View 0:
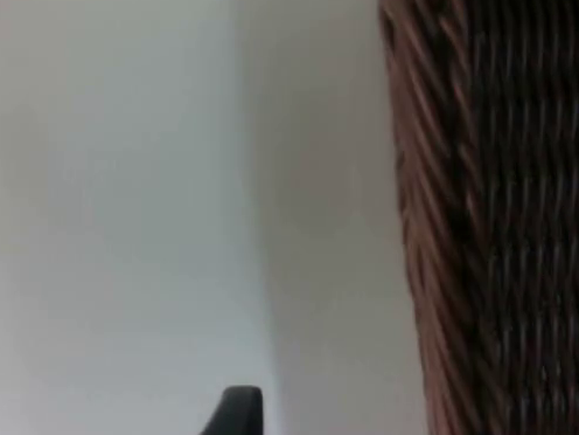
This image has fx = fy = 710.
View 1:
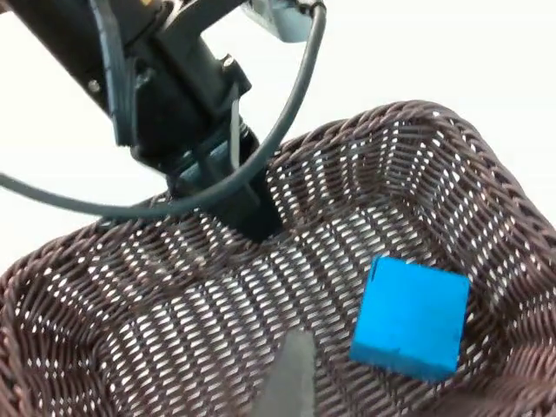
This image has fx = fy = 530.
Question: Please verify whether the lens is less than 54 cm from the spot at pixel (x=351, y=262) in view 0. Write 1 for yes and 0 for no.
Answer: 1

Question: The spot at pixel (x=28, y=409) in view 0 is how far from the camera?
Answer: 20.7 cm

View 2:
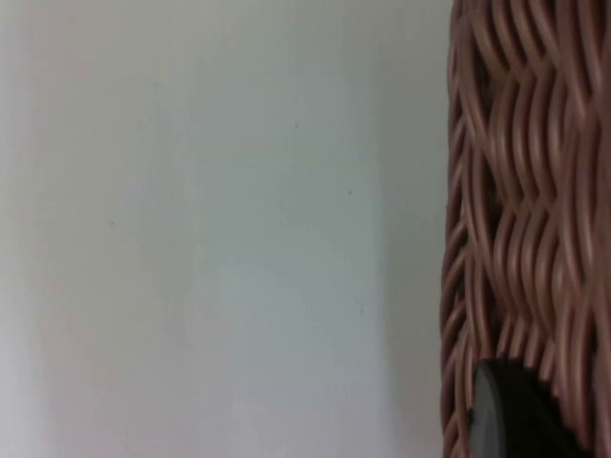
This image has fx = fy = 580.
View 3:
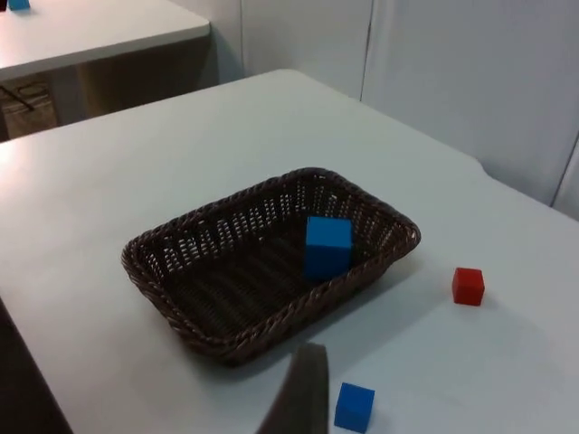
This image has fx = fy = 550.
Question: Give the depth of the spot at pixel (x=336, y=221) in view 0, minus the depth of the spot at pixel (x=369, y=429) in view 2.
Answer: -5.5 cm

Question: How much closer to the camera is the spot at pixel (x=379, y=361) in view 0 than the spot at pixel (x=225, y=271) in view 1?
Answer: 18.7 cm

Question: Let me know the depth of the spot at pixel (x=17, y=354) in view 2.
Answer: 22.4 cm

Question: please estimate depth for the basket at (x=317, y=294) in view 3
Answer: 53.1 cm

